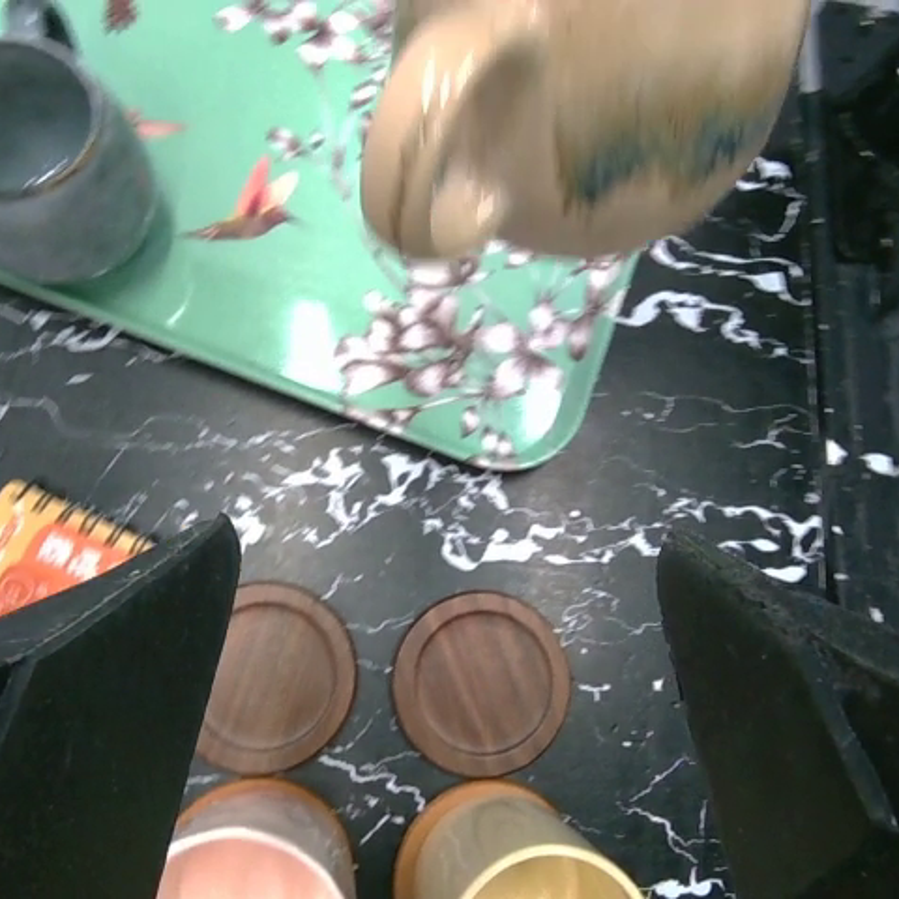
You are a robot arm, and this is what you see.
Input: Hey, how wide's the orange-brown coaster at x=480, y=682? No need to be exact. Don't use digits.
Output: Nine centimetres.
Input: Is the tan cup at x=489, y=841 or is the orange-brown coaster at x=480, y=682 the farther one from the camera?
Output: The orange-brown coaster.
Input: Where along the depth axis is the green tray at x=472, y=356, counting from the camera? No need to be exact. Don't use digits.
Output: Forty-one centimetres.
